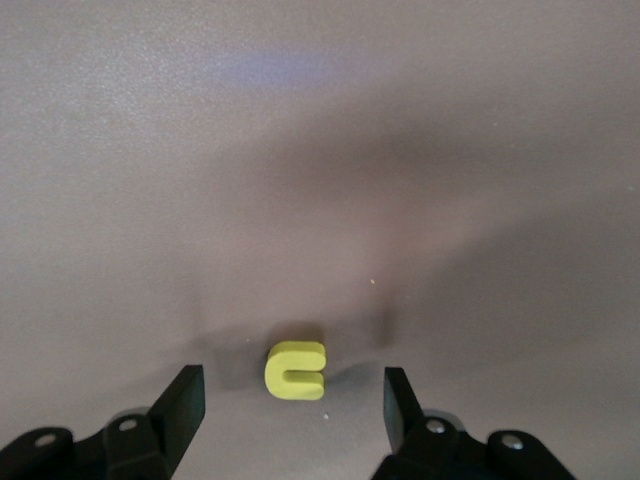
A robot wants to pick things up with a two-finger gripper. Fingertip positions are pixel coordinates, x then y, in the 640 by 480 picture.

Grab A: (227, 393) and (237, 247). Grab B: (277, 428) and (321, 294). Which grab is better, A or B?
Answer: B

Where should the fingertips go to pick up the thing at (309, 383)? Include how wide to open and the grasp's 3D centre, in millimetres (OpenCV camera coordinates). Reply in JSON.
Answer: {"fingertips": [[240, 364], [351, 366]], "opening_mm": 46, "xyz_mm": [-11, 51, 160]}

